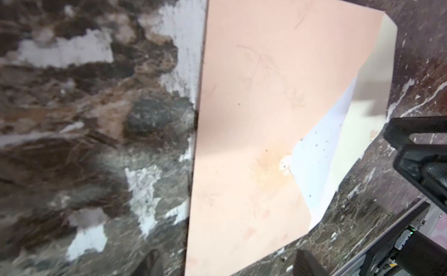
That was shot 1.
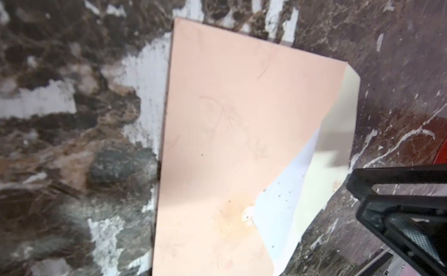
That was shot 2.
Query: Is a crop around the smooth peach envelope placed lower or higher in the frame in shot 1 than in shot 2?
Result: higher
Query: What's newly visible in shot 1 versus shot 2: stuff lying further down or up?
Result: down
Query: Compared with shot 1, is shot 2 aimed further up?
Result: yes
